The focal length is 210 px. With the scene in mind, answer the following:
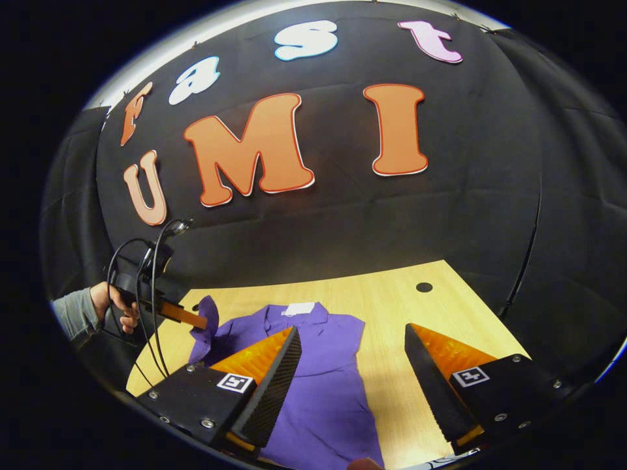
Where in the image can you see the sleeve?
[206, 326]

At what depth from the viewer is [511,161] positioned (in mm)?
412

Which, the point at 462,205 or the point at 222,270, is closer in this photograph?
the point at 462,205

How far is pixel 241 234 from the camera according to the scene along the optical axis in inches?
25.20

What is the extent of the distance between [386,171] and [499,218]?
1.526 feet

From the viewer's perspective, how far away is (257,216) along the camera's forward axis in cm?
60.1

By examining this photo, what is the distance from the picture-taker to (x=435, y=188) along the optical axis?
518 millimetres

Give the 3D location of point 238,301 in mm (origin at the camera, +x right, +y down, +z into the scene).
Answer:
(-285, 270, 705)

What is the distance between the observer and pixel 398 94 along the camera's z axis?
0.377 meters

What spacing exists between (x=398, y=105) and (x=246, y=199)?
0.494 meters

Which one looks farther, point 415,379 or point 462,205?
point 462,205

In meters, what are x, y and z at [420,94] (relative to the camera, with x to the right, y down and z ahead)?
(0.251, -0.414, 0.368)

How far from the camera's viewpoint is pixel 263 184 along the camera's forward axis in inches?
21.23

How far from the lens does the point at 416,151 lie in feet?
1.517

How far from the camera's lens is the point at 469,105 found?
35.5 cm

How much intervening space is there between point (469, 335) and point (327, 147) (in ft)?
2.057

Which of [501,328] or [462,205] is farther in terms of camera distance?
[462,205]

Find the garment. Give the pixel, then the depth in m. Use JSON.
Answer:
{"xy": [317, 392], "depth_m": 0.302}

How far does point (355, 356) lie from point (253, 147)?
0.615 metres
